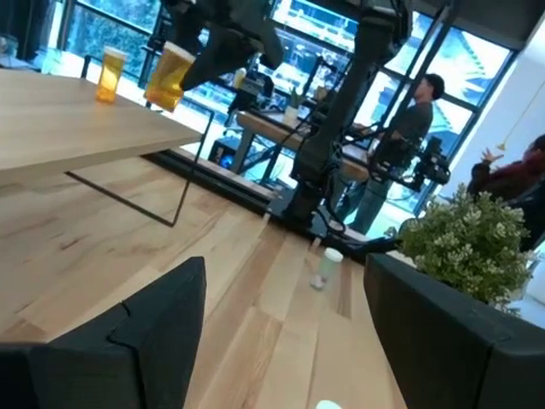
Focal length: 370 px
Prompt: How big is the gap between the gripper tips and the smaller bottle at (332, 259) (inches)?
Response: It's 17 inches.

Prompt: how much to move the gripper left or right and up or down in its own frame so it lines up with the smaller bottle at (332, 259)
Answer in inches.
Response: Go 4 inches right and 8 inches down.

